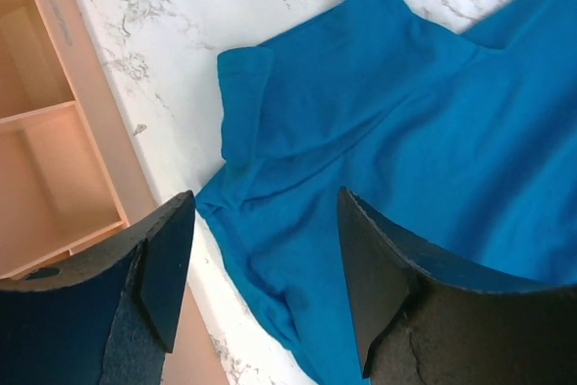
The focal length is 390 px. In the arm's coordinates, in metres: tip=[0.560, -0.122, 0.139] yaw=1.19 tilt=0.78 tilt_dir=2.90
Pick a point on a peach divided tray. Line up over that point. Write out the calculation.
Peach divided tray: pixel (48, 179)
Going straight down, the gripper lands at: (289, 161)
Error right in the image ≈ -0.161 m
Error up in the image ≈ -0.010 m
Image right, in the arm's axes = (cos(yaw), sin(yaw)) = (cos(1.19), sin(1.19)) = (0.372, 0.928)
Image up, in the arm's axes = (-sin(yaw), cos(yaw)) = (-0.928, 0.372)
Move = error right × image right + error up × image up = -0.161 × (0.372, 0.928) + (-0.010) × (-0.928, 0.372) = (-0.051, -0.153) m
Goal = tip + move = (0.560, -0.122) + (-0.051, -0.153) = (0.509, -0.275) m
Distance to move = √((-0.051)² + (-0.153)²) = 0.161 m
Lined up before moving (within 0.02 m)? 0.161 ≥ 0.02, so no
